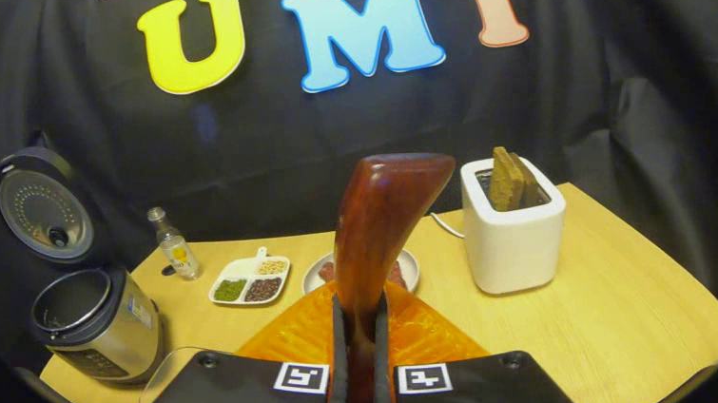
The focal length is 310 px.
farther from camera (the plate at x=408, y=269 vs the dark wooden spoon at x=379, y=221): The plate.
depth at point x=437, y=338: 0.10 meters.
depth reading for the small bottle at x=170, y=244: 0.59 meters.
depth of the divided seasoning dish at x=249, y=279: 0.59 meters.
